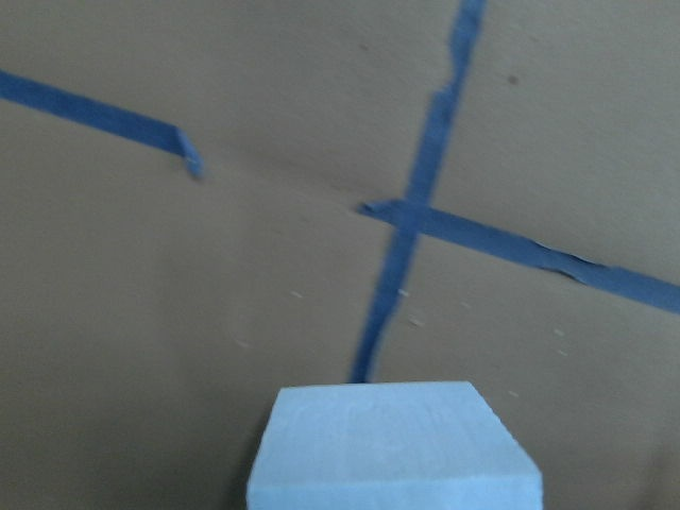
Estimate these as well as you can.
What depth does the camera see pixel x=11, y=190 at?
about 18.3 cm
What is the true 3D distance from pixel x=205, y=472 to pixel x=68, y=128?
about 13.9 cm
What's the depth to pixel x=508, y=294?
about 18.0 cm
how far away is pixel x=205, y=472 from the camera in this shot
about 18.5 cm
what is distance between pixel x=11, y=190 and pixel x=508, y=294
about 18.9 cm
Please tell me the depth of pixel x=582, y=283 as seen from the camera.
about 17.9 cm
